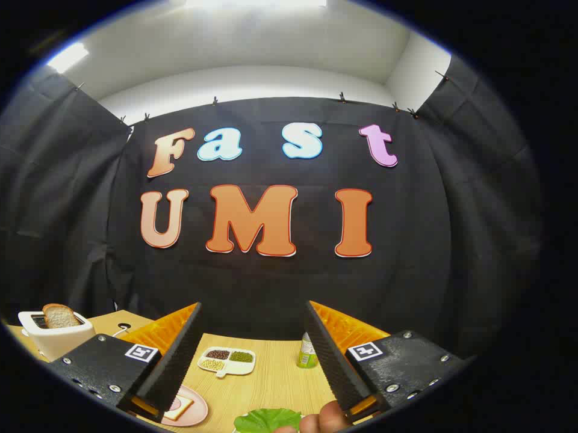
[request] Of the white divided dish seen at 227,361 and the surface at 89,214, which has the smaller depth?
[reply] the white divided dish seen at 227,361
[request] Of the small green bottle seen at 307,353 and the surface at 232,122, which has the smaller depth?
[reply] the small green bottle seen at 307,353
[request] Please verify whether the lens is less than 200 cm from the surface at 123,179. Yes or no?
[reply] yes
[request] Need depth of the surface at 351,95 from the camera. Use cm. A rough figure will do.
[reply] 118 cm
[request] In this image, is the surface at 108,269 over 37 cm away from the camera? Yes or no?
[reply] yes
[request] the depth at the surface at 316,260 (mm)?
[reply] 761 mm
